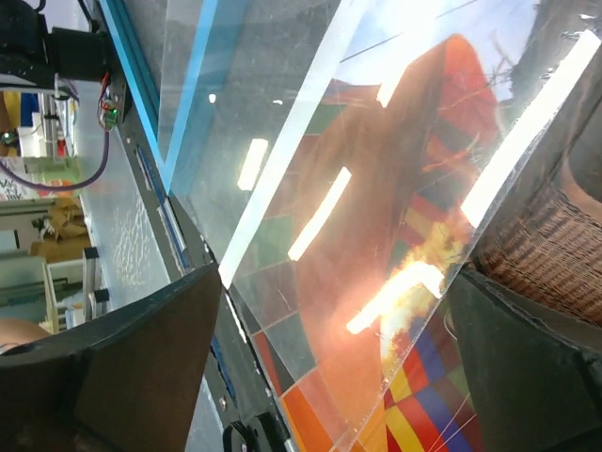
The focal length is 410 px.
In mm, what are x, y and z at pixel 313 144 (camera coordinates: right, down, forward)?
(7, -42, 213)

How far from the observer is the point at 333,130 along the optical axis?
0.20 meters

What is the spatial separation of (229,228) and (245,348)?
3.85 inches

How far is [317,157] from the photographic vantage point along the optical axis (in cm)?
21.1

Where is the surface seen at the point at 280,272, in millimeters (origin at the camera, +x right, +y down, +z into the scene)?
(-12, 29, 257)

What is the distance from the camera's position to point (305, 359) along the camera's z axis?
0.803 feet

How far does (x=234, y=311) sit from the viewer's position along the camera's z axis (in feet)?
1.11

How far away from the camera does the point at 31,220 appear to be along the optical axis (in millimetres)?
5907

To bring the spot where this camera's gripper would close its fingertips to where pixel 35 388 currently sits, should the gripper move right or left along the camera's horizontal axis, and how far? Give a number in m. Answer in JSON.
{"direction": "left", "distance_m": 0.050}

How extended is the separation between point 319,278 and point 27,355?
0.16m

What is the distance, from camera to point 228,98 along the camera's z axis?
30.2 centimetres

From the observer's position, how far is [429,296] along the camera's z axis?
16.1 centimetres

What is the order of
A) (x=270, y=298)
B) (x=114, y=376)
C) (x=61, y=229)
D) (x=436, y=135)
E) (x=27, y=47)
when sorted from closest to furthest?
(x=114, y=376) → (x=436, y=135) → (x=270, y=298) → (x=27, y=47) → (x=61, y=229)

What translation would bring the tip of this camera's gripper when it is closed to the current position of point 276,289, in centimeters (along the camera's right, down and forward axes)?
(-2.7, 2.4, 11.5)

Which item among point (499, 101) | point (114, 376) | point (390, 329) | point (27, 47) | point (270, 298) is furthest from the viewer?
point (27, 47)

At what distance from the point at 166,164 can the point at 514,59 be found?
314 mm

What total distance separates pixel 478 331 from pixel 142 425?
90mm

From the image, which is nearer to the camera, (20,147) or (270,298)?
(270,298)

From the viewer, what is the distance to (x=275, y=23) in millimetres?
238

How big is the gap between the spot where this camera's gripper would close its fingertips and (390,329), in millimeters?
53

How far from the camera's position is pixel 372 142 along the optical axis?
17.8cm

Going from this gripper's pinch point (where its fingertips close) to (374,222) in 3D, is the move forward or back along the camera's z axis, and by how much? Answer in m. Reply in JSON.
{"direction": "forward", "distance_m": 0.033}

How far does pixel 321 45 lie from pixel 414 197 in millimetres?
92

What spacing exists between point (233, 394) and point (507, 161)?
0.31m

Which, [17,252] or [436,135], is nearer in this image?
[436,135]

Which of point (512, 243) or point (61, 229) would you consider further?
point (61, 229)

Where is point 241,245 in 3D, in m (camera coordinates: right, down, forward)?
(-0.042, 0.014, 0.298)
